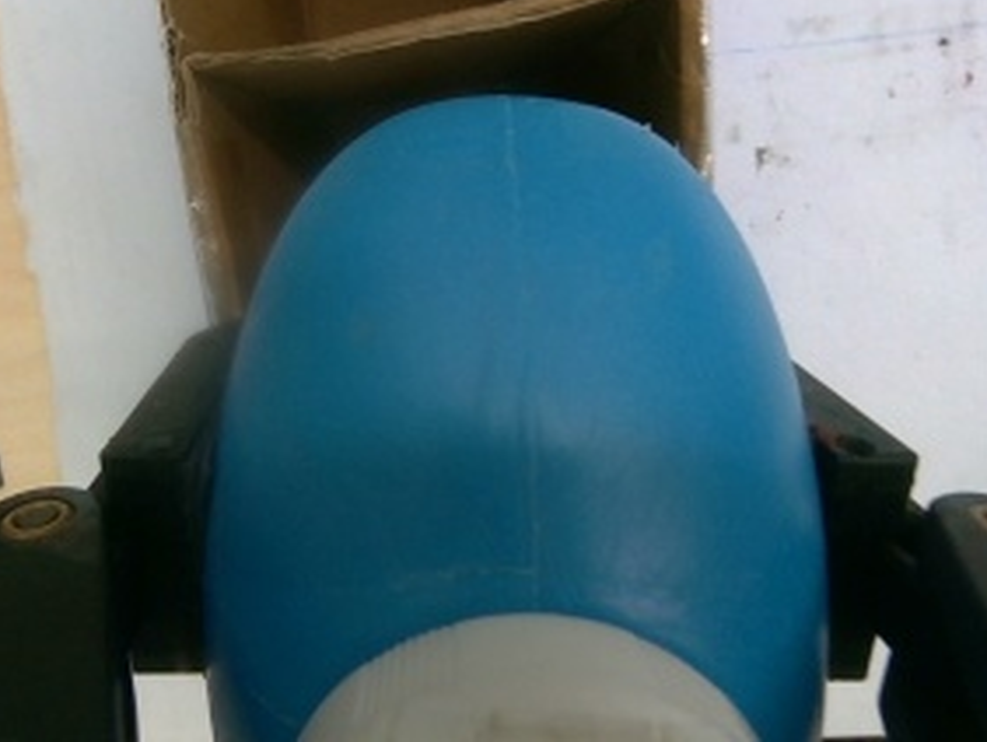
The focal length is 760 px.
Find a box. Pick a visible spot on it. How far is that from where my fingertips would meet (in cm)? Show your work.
Where the fingertips would meet: pixel (460, 373), depth ~ 11.4 cm
Box: pixel (355, 12), depth ~ 29.9 cm
Ahead = object depth - fingertip depth = 29.9 - 11.4 = 18.5 cm
Right of the fingertips ~ -2.6 cm
Down from the fingertips ~ -13.0 cm
Total distance = sqrt(ahead**2 + right**2 + down**2) = sqrt(18.5**2 + (-2.6)**2 + (-13.0)**2) = 22.8 cm
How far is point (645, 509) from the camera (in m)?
0.064
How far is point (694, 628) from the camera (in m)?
0.062
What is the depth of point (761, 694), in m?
0.064
